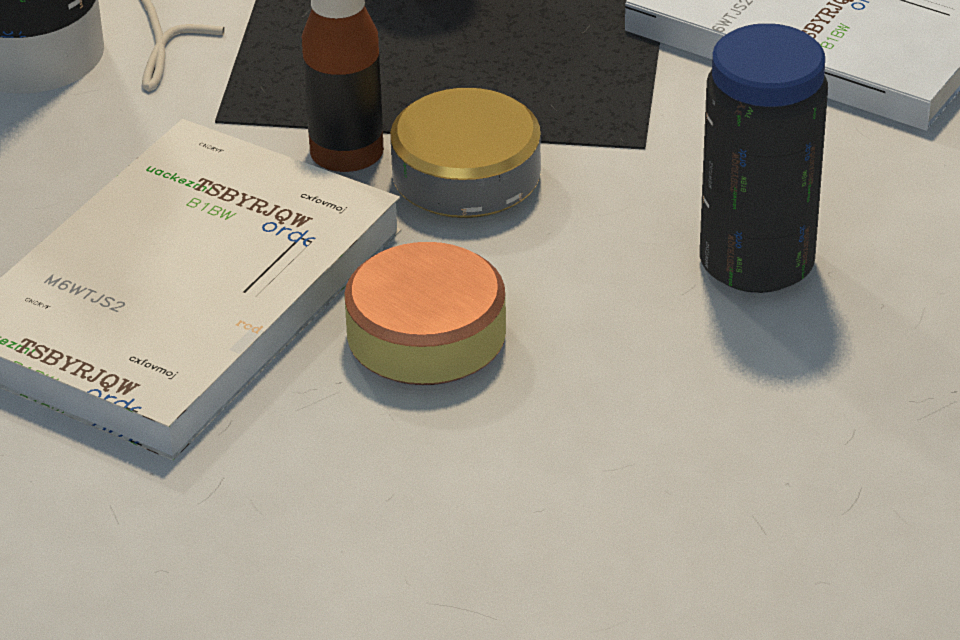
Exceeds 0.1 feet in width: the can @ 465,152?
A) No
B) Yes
B) Yes
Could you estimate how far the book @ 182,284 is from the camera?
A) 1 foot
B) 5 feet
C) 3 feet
B) 5 feet
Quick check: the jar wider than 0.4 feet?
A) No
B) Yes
A) No
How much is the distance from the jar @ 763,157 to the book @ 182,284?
1 foot
